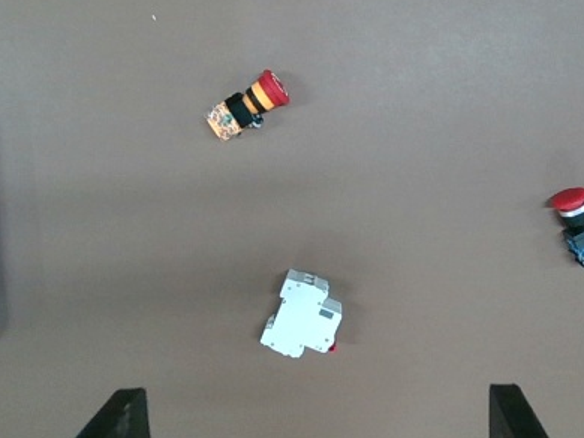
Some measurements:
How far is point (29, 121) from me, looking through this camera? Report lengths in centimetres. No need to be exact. 60 cm or so.
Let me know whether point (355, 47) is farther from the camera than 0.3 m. Yes.
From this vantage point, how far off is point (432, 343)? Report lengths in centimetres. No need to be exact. Looks like 61 cm.
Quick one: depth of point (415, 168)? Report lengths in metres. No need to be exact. It's roughly 0.58 m from the lens.
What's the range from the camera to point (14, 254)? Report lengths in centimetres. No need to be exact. 63 cm, roughly.
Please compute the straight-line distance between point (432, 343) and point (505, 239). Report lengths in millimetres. Around 135 mm.
